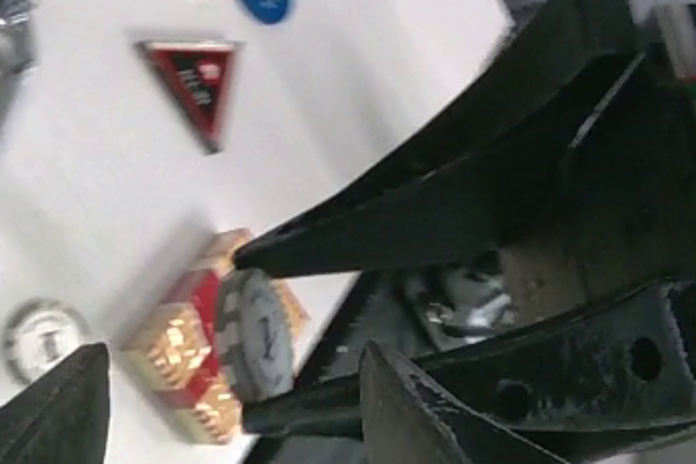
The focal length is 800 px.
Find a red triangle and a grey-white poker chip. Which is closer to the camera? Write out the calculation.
Red triangle: pixel (196, 70), depth ≈ 42.3 cm
Grey-white poker chip: pixel (255, 330), depth ≈ 20.9 cm
Comparison: 20.9 < 42.3
Closer to the camera: grey-white poker chip
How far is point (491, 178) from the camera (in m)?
0.18
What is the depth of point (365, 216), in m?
0.20
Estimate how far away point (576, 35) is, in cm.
15.1
